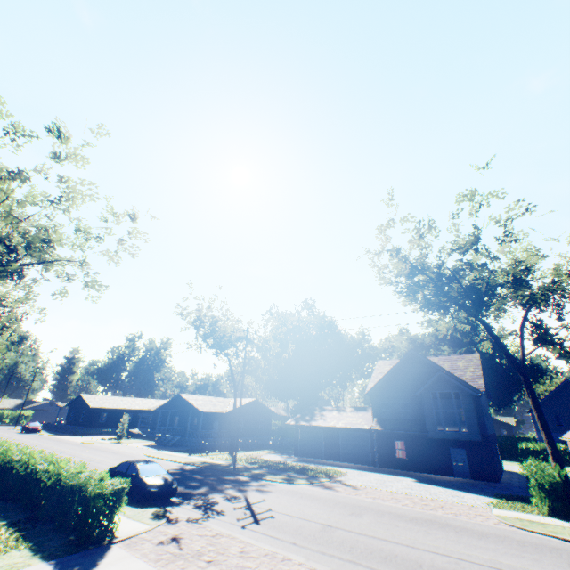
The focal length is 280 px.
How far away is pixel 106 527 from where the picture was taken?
32.4 feet

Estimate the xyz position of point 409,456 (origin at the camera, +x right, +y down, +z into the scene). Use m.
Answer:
(11.93, 16.46, 27.36)

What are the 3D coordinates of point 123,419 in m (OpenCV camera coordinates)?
(-24.18, 20.18, 42.62)

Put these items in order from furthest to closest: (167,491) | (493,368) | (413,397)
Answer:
(493,368) → (413,397) → (167,491)

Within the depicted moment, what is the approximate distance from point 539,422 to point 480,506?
6032 millimetres

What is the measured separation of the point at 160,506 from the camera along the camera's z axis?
13695 millimetres

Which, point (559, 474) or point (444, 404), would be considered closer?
point (559, 474)

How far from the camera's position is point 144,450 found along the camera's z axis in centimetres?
3303

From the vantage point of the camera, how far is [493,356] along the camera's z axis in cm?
5972

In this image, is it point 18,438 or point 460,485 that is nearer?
point 460,485

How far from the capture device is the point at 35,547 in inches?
372

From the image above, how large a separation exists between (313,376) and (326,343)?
8.14 metres

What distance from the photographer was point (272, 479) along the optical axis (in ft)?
67.1

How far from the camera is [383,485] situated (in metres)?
20.4

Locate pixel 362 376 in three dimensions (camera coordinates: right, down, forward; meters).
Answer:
(17.24, 20.43, 63.78)

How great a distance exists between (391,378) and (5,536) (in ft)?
97.8

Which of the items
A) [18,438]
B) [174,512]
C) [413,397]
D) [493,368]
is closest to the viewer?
[174,512]

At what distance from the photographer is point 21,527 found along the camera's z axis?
10.9 metres

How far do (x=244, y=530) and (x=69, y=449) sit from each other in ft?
103

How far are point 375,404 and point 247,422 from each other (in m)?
22.9

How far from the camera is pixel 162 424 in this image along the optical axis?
50594mm

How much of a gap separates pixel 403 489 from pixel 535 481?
7.63m

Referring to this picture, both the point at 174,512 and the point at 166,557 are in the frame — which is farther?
the point at 174,512
